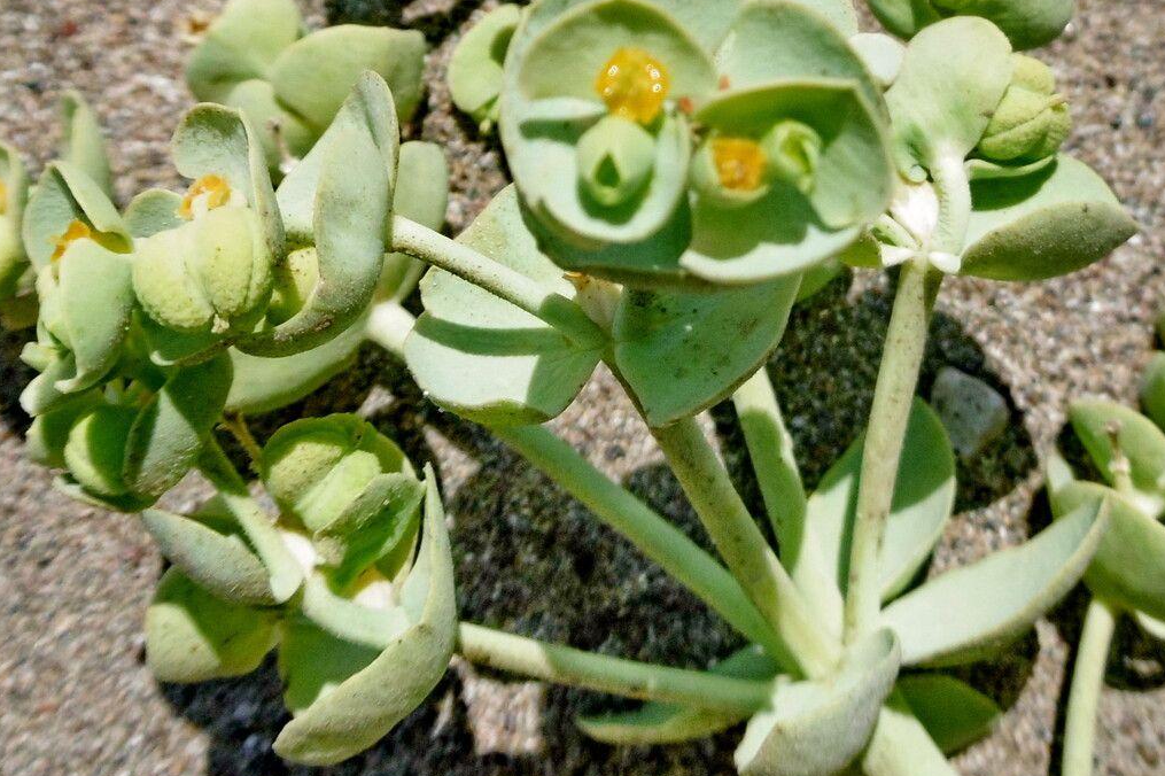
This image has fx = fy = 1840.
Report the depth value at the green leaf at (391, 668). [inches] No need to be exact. 4
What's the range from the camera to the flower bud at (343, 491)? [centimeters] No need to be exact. 11
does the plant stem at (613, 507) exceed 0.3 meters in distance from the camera No
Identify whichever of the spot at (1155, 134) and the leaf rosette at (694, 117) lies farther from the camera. spot at (1155, 134)
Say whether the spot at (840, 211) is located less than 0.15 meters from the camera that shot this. Yes
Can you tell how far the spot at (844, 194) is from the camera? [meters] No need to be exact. 0.09
